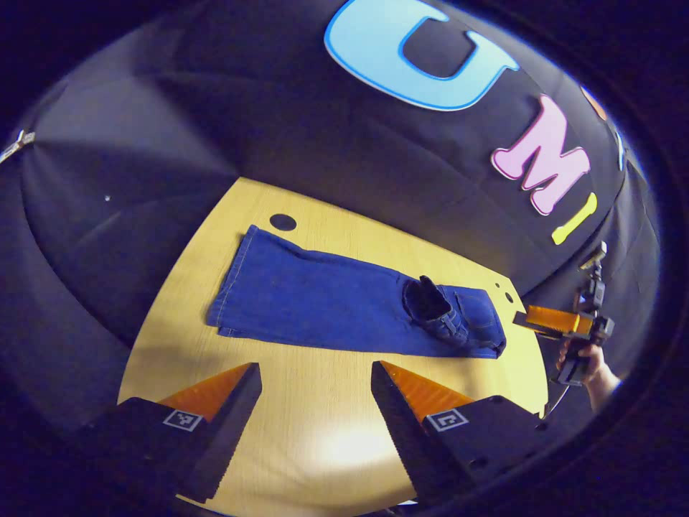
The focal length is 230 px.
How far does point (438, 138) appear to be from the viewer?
0.250 metres

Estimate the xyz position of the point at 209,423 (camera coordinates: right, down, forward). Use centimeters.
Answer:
(-5.1, 7.5, 5.6)

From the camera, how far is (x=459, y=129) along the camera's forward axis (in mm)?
230

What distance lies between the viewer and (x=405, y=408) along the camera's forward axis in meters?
0.083

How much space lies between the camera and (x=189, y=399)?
7.0 centimetres

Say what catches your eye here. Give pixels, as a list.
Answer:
- pale wooden desk [301,445]

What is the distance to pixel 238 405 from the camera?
8.2 centimetres

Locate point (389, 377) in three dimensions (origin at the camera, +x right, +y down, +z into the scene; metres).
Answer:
(0.029, 0.079, 0.118)

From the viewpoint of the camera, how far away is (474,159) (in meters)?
0.271

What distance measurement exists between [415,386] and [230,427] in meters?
0.096

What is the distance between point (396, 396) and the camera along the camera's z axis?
0.096 metres

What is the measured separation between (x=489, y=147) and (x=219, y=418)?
410mm

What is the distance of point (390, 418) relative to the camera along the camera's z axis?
0.302ft
